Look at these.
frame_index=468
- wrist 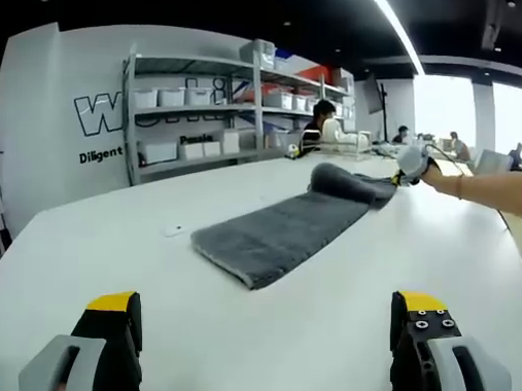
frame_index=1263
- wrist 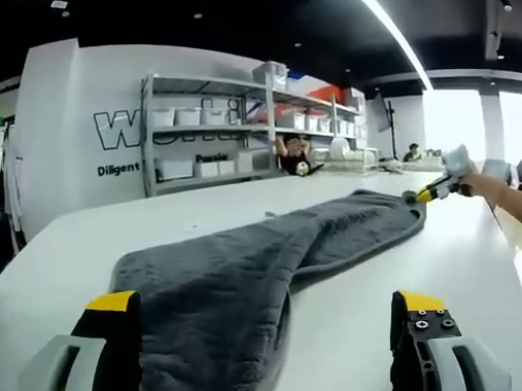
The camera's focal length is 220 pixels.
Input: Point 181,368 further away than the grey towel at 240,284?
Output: No.
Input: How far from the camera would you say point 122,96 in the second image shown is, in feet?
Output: 6.7
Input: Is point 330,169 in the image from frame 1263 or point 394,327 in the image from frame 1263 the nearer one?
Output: point 394,327 in the image from frame 1263
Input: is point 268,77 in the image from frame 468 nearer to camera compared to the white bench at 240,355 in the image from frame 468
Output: No.
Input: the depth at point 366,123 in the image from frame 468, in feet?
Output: 17.0
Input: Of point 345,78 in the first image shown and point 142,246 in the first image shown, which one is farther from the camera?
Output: point 345,78 in the first image shown
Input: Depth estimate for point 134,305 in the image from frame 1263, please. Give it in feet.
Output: 0.3
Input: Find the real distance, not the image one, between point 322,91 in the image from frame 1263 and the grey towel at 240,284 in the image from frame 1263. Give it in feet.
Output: 16.8
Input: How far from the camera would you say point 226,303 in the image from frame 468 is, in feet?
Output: 0.7
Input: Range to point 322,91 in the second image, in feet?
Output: 14.6
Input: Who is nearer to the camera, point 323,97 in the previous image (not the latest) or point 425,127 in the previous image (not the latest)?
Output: point 323,97 in the previous image (not the latest)
